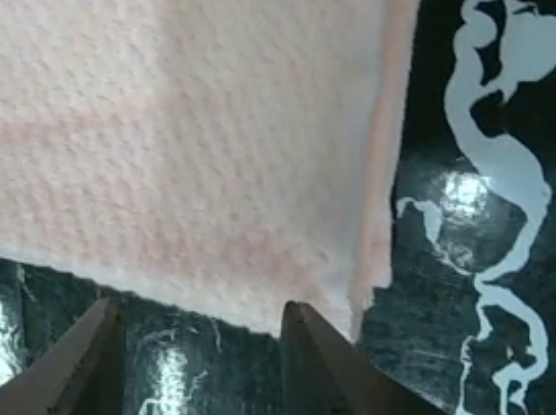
> Checking: how far is the point at <278, 236> from the point at <251, 47> (inches)? Reply in plain English.
Best guess: 1.6 inches.
> Checking: how far is the point at <412, 45> from the point at <428, 198> (inches)? Reply in plain English.
Best guess: 1.4 inches.
> Checking: how far is the point at <477, 53> from the point at <300, 369> (inches)? Reply in plain English.
Best guess: 3.1 inches.
> Tell me whether the point at <300, 369> is closer to the camera than the point at <477, 53>.
yes
> Find the depth of the point at <412, 45>. (Unit: inches) Reply in plain English.
Depth: 6.6 inches.
> Range to the point at <278, 236> (inches)? Reply in plain English.
Roughly 6.8 inches from the viewpoint.
> Distance of the point at <428, 198> from camera < 20 inches?
yes
